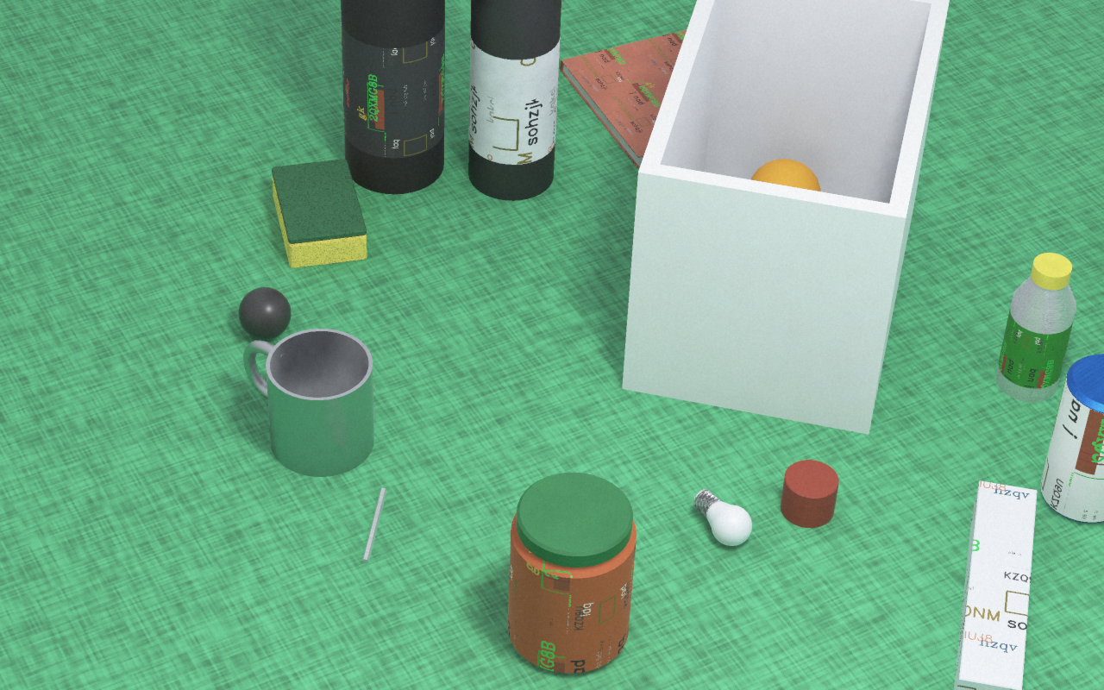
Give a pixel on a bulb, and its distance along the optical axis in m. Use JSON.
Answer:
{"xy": [724, 518], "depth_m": 1.795}

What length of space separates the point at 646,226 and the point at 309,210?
35.4cm

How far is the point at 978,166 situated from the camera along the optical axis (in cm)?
217.5

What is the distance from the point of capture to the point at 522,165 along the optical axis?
2.089 m

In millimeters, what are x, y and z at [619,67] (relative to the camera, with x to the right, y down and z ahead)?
(63, -259, 2247)

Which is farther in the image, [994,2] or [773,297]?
[994,2]

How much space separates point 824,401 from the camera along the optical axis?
74.67 inches

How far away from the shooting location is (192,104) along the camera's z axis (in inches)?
86.69

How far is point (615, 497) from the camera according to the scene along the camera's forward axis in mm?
1672

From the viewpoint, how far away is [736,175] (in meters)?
2.133

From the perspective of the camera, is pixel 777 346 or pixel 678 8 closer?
pixel 777 346

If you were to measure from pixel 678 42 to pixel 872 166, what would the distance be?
10.97 inches

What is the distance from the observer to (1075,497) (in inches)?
71.85

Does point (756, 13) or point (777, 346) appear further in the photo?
point (756, 13)

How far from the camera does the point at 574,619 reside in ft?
5.475

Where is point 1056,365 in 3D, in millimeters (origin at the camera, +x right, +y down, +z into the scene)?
(403, 16, 1923)

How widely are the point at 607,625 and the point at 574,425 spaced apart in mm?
256

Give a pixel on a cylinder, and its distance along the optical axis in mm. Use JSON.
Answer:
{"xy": [809, 493], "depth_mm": 1810}

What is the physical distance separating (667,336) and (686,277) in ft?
0.211
